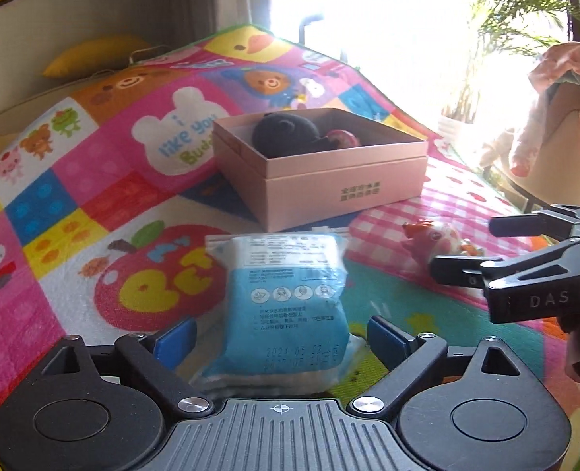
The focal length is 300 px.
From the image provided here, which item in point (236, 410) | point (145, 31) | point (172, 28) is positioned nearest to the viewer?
point (236, 410)

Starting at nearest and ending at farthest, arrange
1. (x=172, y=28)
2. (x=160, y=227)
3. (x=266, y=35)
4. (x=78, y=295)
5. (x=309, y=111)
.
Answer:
1. (x=78, y=295)
2. (x=160, y=227)
3. (x=309, y=111)
4. (x=266, y=35)
5. (x=172, y=28)

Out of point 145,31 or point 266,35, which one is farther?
point 145,31

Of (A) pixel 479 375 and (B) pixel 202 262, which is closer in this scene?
(A) pixel 479 375

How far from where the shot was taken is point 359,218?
0.936ft

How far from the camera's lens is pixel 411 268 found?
22.4 cm

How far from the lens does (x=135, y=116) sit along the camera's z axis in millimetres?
382

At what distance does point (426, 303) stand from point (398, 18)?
2396 mm

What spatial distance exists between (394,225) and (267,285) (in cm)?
17.9

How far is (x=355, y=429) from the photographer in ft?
0.170

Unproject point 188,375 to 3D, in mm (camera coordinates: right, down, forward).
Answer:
(-56, 77, 145)

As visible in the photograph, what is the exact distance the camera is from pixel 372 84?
612 millimetres

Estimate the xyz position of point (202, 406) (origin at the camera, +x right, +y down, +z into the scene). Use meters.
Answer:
(-0.020, 0.040, 0.060)

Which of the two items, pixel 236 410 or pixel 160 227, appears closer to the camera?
pixel 236 410

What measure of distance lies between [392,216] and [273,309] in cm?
20.3

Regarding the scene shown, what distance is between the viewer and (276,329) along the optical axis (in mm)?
122

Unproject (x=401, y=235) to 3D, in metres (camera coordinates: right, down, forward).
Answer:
(0.102, 0.000, 0.260)

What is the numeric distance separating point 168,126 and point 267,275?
0.357m

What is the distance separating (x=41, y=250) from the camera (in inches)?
9.57

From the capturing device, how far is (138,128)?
379 mm

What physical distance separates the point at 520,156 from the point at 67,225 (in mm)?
1043

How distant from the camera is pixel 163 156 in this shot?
38.6cm

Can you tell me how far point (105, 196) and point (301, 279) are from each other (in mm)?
315
